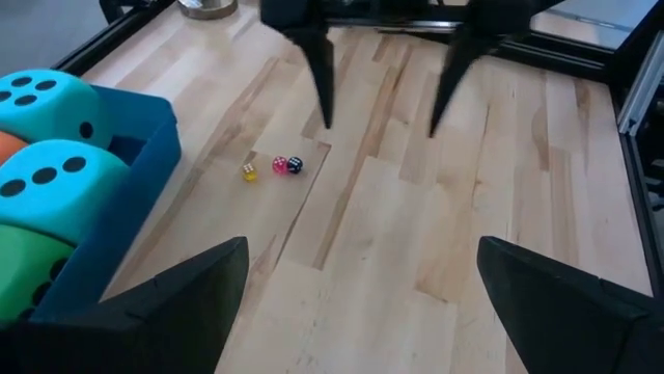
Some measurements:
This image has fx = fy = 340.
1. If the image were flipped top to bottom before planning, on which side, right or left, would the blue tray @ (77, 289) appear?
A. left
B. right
A. left
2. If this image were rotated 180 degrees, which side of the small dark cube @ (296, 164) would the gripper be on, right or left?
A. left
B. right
A. left
